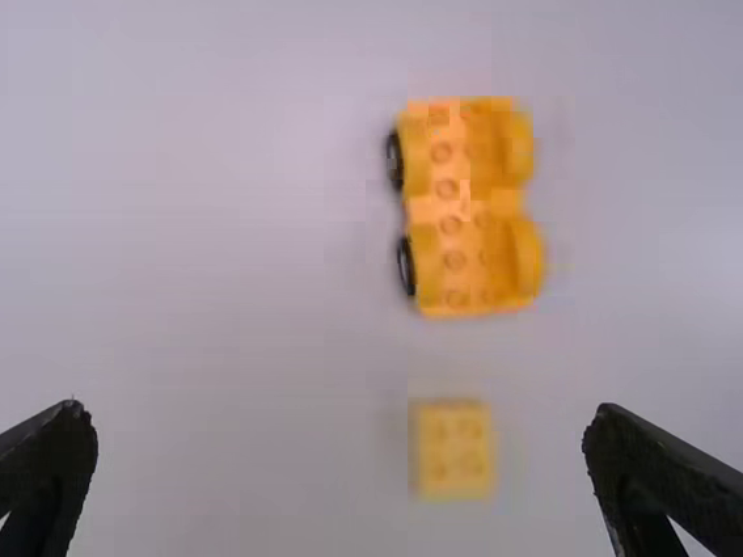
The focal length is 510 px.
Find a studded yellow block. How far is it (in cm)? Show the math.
Pixel: (454, 451)
Edge pixels: (412, 449), (494, 449)
Size in pixels = 494 - 412 = 82 px
Actual size ≈ 3.6 cm
Distance = focal length * actual size / size in pixels = 510 * 3.6 / 82 = 22.4 cm
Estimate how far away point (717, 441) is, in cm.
24.7
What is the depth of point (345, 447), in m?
0.243
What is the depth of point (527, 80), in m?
0.244
